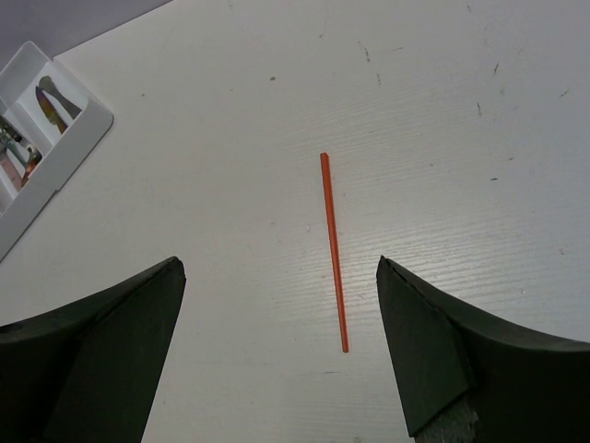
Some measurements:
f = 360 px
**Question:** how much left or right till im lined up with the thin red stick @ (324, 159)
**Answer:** Roughly 0.035 m right.

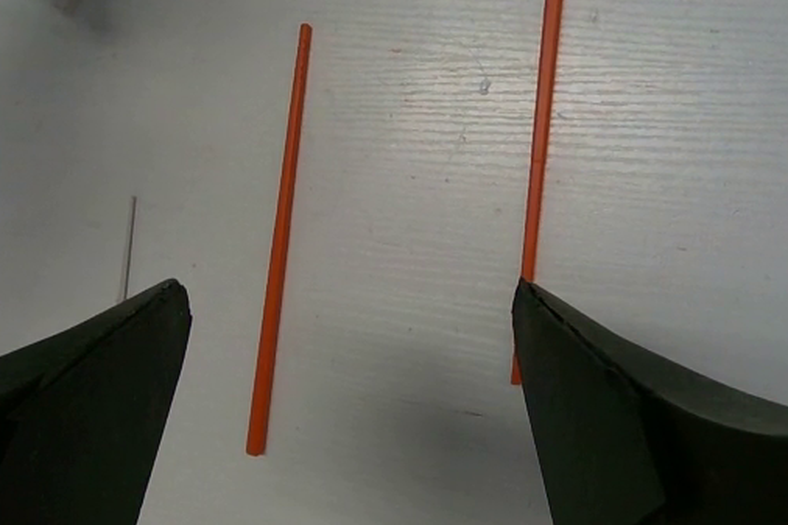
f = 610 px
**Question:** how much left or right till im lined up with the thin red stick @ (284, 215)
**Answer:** Roughly 0.034 m left.

